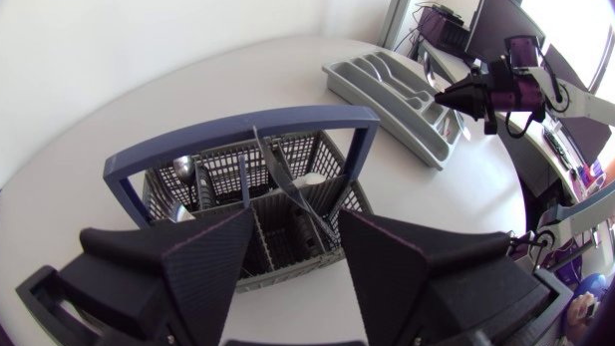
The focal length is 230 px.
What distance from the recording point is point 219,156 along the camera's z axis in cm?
24.6

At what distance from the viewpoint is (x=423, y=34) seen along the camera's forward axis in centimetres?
103.7

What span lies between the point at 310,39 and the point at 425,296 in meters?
0.842

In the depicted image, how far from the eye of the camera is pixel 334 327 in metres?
0.250

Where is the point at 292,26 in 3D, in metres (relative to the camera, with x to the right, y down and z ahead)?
(-0.048, -0.530, 0.696)

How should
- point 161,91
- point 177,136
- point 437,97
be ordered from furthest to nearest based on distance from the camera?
point 161,91 > point 437,97 > point 177,136

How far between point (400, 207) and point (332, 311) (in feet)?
0.684

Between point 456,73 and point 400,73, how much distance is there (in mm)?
511

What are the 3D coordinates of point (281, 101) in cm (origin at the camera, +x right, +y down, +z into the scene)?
(-5.7, -15.9, 48.0)

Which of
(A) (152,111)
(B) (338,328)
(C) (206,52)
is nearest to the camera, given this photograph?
(B) (338,328)

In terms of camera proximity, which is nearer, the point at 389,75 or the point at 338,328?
the point at 338,328

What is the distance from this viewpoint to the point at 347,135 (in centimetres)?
45.1

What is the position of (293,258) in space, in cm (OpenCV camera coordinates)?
(-1.8, 11.7, 29.3)

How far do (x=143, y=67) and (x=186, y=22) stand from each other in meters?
0.168

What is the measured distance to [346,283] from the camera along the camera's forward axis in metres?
0.288

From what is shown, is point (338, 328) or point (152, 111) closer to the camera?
point (338, 328)

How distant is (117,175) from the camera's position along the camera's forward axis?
4.22 inches

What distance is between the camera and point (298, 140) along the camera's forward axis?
278 mm

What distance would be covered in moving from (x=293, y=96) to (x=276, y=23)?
36.7 cm

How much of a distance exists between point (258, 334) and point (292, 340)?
4.4 centimetres

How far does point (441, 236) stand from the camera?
0.174ft

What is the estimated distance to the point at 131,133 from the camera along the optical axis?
36.2 centimetres

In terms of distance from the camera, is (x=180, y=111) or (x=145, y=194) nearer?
(x=145, y=194)
